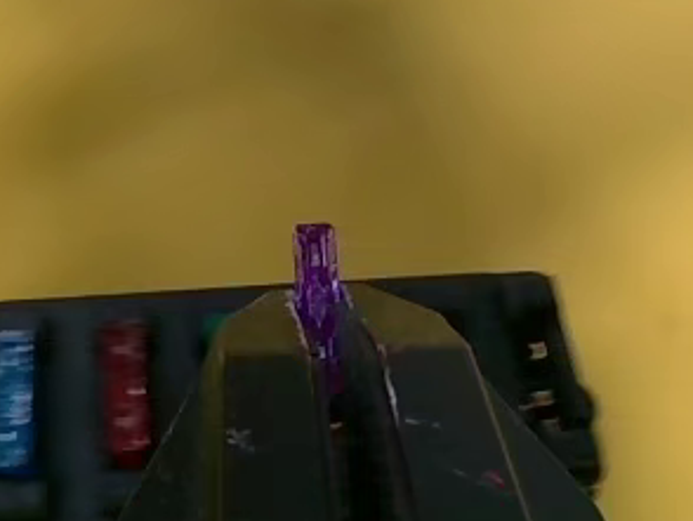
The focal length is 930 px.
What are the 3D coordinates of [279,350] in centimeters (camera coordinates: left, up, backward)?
(0.6, -0.7, -7.8)

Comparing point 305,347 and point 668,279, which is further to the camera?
point 668,279

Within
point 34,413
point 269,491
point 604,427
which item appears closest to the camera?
point 269,491

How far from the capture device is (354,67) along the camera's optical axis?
0.628ft

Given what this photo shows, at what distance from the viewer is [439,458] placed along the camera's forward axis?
0.07 metres

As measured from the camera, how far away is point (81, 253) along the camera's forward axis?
0.522ft

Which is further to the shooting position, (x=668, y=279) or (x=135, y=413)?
(x=668, y=279)

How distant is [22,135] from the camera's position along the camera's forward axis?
6.58 inches

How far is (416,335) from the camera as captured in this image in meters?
0.08

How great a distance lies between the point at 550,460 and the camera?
0.07 m

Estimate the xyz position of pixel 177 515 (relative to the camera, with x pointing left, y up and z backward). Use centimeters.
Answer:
(1.2, -1.8, -6.4)

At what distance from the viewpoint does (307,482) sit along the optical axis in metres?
0.07

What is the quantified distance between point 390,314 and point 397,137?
10.3 centimetres

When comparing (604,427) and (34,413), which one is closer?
(34,413)

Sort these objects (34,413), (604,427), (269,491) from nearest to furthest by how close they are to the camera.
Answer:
(269,491), (34,413), (604,427)

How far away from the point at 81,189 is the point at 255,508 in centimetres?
11.4

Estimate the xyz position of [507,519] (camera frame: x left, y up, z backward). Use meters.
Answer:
(-0.011, -0.018, -0.066)

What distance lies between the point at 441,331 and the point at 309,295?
0.02 m

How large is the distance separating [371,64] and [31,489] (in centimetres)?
11.0

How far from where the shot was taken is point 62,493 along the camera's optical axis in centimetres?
12.6

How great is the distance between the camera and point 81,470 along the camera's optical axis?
0.13m

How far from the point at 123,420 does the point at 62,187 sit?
0.176 ft

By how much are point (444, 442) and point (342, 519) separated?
0.01m
